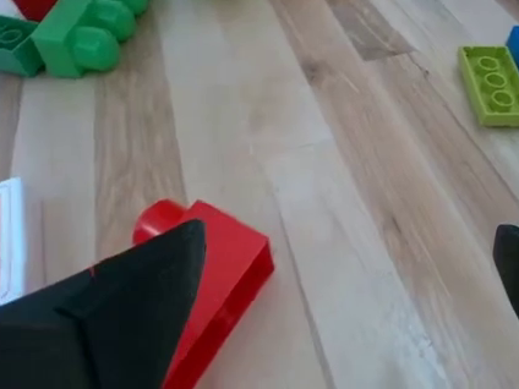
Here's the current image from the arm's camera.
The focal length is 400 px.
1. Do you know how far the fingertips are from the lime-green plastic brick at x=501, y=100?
Straight-line range from the fingertips to the lime-green plastic brick at x=501, y=100: 18.0 cm.
